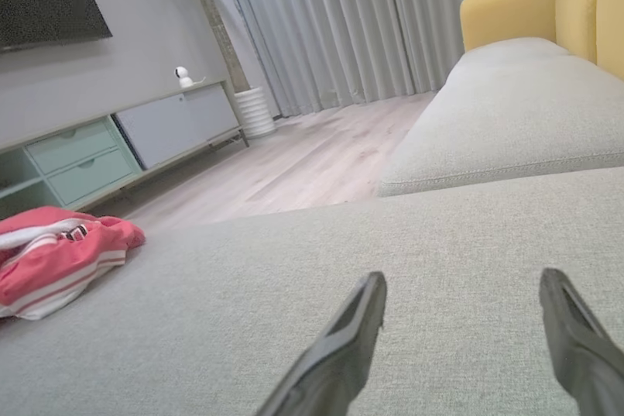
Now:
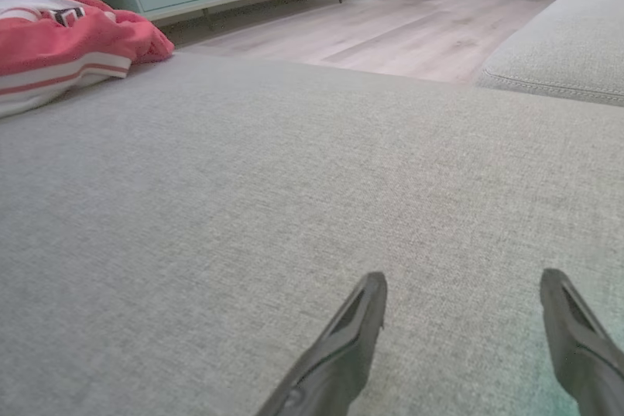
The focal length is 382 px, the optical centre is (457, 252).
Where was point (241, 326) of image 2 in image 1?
[280, 350]
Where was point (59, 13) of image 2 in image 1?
[68, 233]
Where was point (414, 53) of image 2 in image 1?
[327, 173]
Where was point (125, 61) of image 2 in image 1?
[122, 252]
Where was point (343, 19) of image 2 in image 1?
[255, 161]
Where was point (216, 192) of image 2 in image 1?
[237, 305]
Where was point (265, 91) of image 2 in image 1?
[236, 244]
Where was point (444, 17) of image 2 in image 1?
[344, 135]
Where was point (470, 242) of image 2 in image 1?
hidden
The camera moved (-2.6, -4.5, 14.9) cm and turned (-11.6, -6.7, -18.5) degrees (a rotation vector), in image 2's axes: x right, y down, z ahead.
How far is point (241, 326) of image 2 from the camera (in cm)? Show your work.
Match in image 1: (280, 350)
Lens distortion: small
Without the rotation = (280, 350) rotated by (11.6, 6.7, 18.5) degrees = (325, 219)
Disparity in y = 219 - 326 = -107 px
Pixels from centre = 219 - 252 = -33 px
Depth = (focal length · move down - pixels from centre · move ahead) / disparity = (382 · (-4.5) - (-33) · 14.9) / (-107) = (-1719 - (-491.7)) / (-107) = -1227.3 / (-107) = 11.5 cm
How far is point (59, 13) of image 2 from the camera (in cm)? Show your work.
Match in image 1: (68, 233)
Lens distortion: too large to triangulate
Depth by eye ≈ 28.8 cm
